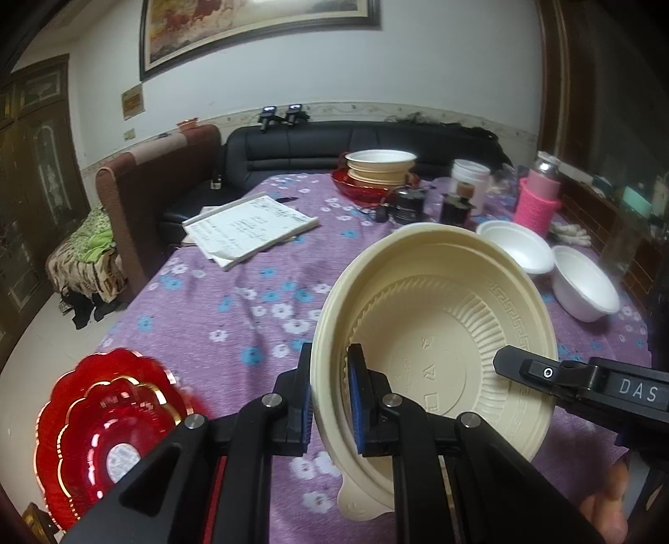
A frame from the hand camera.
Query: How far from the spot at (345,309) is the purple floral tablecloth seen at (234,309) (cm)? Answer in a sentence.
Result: The segment joining the purple floral tablecloth seen at (234,309) and the spot at (345,309) has a length of 20.8 cm.
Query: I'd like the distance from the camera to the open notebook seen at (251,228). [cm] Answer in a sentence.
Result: Relative to the camera, the open notebook seen at (251,228) sits at a depth of 40.9 cm.
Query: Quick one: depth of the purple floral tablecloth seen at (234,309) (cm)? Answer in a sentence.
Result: The purple floral tablecloth seen at (234,309) sits 27.9 cm from the camera.
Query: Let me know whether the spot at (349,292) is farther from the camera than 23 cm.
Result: nope
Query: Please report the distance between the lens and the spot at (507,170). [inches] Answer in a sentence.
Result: The estimated depth of the spot at (507,170) from the camera is 39.9 in.
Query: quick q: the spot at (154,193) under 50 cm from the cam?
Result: nope
